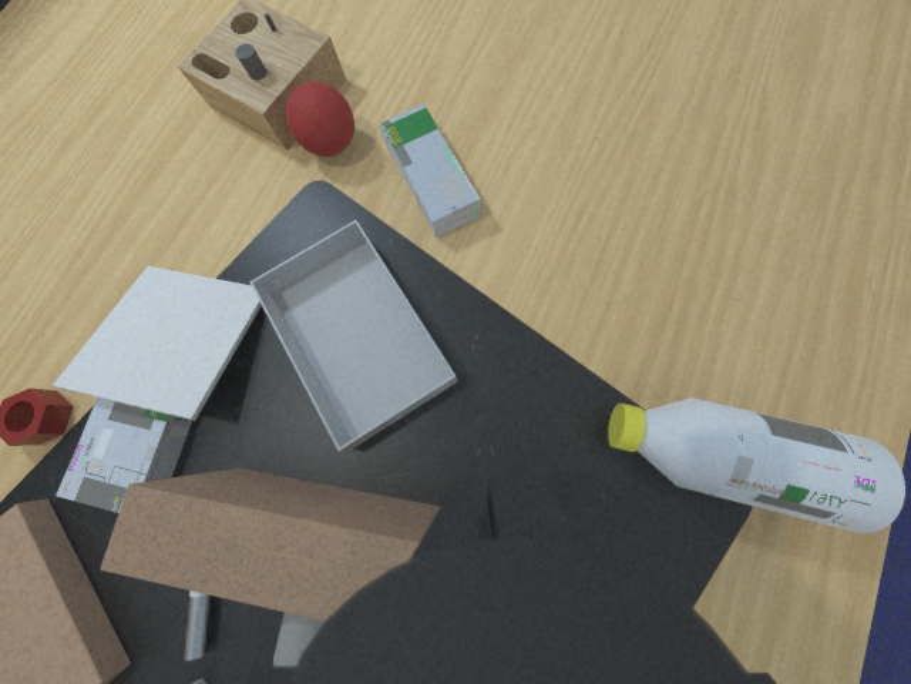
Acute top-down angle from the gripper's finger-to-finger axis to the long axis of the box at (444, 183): 63°
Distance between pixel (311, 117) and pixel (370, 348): 19.4 centimetres
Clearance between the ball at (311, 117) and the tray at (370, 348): 7.7 centimetres
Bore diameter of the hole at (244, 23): 2.6 centimetres
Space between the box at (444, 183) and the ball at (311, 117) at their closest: 2.2 centimetres
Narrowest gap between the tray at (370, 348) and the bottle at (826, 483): 11.4 centimetres
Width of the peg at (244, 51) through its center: 1.6 centimetres
